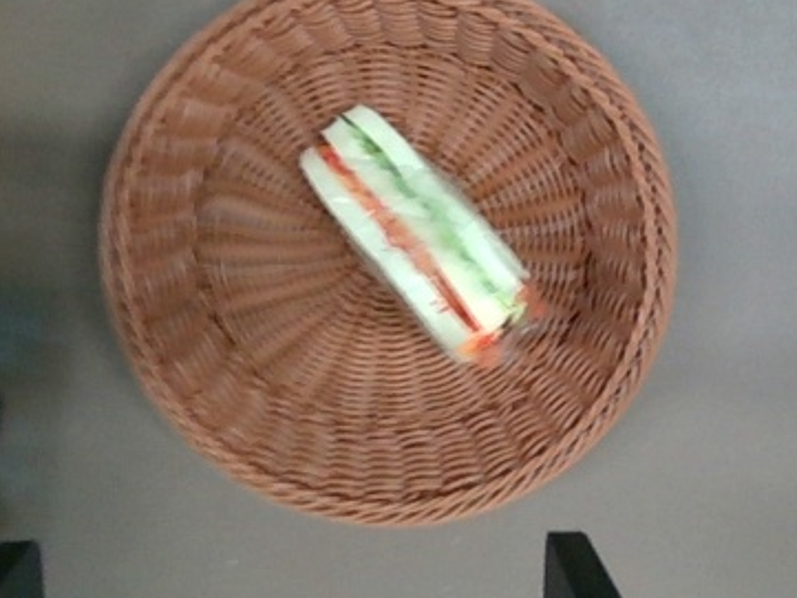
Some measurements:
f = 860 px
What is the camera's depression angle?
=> 75°
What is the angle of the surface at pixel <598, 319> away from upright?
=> 27°
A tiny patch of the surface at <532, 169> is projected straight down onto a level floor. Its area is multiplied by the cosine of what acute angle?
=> 13°
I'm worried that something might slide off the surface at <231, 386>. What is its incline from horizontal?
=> 56°
